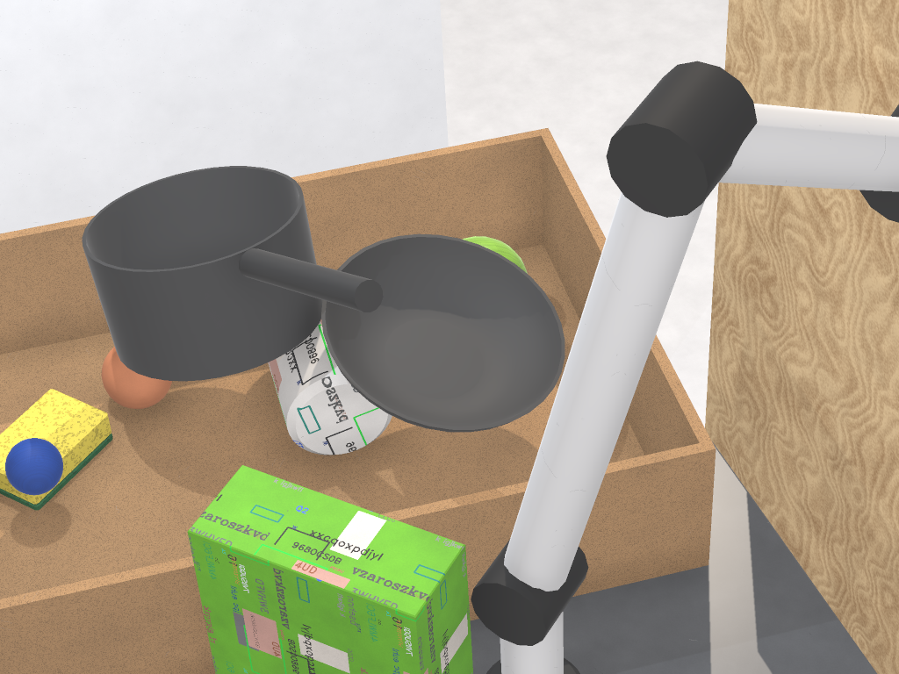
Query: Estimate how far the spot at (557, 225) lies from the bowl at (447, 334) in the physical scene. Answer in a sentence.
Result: The bowl at (447, 334) and the spot at (557, 225) sit about 0.18 m from each other.
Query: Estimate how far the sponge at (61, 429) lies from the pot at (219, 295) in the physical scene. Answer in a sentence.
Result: The pot at (219, 295) and the sponge at (61, 429) sit about 0.20 m from each other.
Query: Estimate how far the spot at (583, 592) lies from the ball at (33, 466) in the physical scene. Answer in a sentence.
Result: The ball at (33, 466) and the spot at (583, 592) sit about 0.42 m from each other.
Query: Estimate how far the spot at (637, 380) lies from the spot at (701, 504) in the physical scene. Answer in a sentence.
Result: The spot at (701, 504) and the spot at (637, 380) sit about 0.33 m from each other.
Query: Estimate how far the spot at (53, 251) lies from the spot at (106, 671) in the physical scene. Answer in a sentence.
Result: The spot at (106, 671) and the spot at (53, 251) sit about 0.40 m from each other.
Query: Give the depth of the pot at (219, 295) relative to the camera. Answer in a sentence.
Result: The camera is separated from the pot at (219, 295) by 1.42 m.
